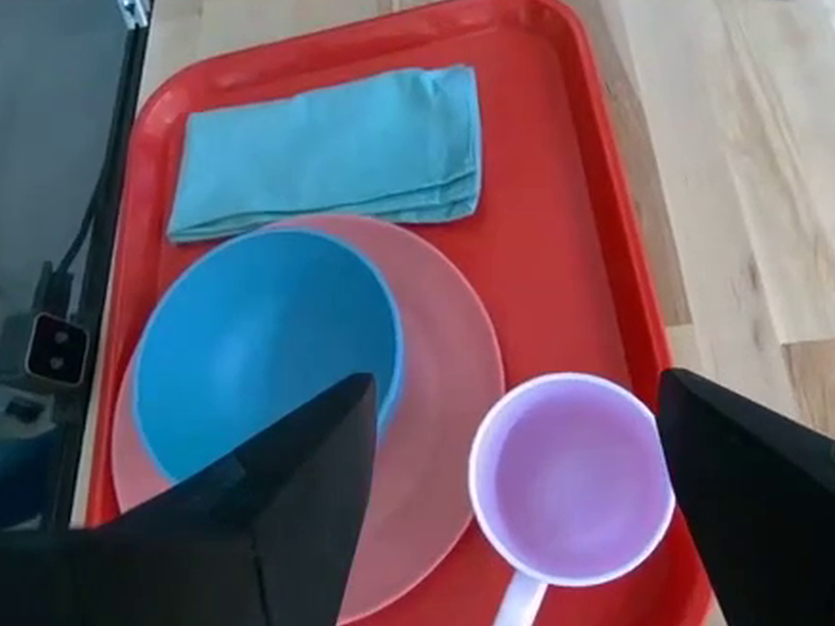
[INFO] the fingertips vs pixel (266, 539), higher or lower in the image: higher
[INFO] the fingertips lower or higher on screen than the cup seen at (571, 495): higher
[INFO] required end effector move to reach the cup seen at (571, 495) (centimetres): 4.2 right, 13.6 down, 14.1 forward
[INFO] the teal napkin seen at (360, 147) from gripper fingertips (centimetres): 36.9
